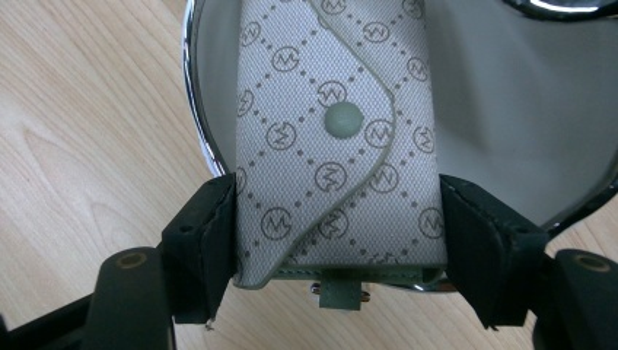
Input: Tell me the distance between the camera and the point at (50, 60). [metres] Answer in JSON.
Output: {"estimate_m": 0.178}
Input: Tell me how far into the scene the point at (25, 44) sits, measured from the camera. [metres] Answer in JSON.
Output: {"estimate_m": 0.178}
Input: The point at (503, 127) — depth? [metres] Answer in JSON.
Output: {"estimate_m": 0.118}
